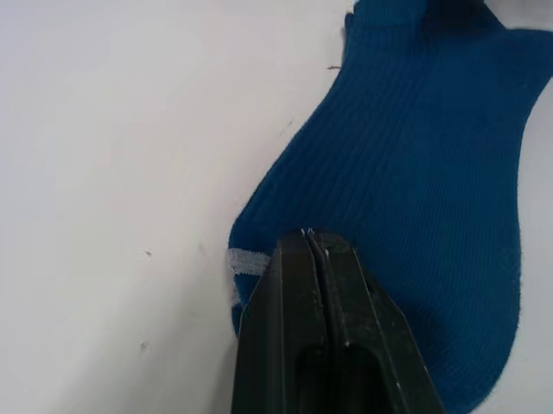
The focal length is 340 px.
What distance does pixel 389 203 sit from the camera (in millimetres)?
106

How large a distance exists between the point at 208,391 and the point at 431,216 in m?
0.08

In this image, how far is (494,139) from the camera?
123 millimetres

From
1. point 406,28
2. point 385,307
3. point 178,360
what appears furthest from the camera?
point 406,28

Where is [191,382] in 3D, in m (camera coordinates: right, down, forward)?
(-0.022, 0.048, 0.091)

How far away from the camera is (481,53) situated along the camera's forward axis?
0.15m

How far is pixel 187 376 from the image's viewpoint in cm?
9.2

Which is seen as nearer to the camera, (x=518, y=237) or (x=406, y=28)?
(x=518, y=237)

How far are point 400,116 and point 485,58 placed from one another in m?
0.06

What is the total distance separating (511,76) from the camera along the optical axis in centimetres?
14.0

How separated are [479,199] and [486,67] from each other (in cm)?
7.1

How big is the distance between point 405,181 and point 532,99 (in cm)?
7.4

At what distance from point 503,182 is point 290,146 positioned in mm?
72

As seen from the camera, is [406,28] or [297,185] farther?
[406,28]

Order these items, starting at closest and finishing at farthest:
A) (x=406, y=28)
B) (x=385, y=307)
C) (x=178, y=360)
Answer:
(x=385, y=307)
(x=178, y=360)
(x=406, y=28)

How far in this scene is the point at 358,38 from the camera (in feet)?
0.50

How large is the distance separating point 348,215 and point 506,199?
0.05 metres

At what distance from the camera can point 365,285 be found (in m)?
0.07

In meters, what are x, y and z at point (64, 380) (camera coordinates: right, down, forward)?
(-0.057, 0.048, 0.092)

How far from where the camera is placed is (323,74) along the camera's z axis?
0.534 ft

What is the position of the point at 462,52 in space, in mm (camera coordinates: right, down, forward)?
(82, -66, 149)

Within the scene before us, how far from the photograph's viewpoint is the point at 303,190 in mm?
106

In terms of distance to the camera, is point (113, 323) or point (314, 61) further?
point (314, 61)
